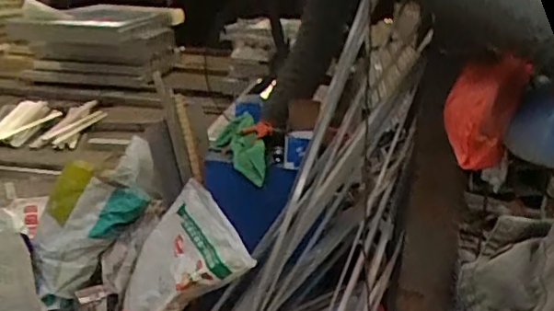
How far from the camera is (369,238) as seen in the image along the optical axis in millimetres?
2058

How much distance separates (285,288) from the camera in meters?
2.052

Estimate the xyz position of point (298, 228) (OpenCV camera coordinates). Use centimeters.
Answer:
(7.5, 25.4, 200.4)

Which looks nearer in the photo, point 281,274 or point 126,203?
point 281,274

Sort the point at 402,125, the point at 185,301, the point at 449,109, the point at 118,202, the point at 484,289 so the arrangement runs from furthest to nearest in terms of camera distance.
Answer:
the point at 118,202 > the point at 185,301 > the point at 402,125 > the point at 449,109 > the point at 484,289

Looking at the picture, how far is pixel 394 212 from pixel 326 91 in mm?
489

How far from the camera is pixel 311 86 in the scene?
2412 millimetres

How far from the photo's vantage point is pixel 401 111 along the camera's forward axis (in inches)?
77.49

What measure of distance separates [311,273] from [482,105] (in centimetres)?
88.9

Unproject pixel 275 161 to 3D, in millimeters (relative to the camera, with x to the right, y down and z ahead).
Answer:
(-6, 24, 2335)

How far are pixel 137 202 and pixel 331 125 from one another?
3.765 feet

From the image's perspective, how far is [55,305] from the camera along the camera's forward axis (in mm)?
2477

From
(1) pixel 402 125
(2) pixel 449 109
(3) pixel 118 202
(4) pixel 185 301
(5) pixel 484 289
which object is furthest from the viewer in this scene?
(3) pixel 118 202

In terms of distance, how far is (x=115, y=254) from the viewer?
8.550 feet

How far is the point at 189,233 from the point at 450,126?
111.4 centimetres

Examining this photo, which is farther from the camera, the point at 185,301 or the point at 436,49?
the point at 185,301

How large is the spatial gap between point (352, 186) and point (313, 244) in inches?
9.81

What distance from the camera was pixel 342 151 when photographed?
6.610ft

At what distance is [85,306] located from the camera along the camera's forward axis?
2505mm

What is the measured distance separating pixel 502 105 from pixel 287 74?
2.825ft

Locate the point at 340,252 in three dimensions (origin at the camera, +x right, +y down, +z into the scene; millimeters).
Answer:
(245, 371, 2206)

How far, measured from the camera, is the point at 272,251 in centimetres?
199.4

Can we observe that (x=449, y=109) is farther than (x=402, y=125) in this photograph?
No
